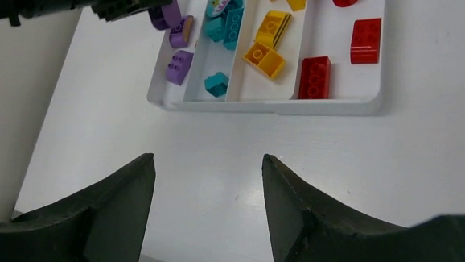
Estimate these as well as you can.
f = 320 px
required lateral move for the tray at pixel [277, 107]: right
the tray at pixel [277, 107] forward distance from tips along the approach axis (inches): 8.0
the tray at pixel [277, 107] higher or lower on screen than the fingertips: higher
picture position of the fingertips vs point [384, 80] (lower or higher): lower
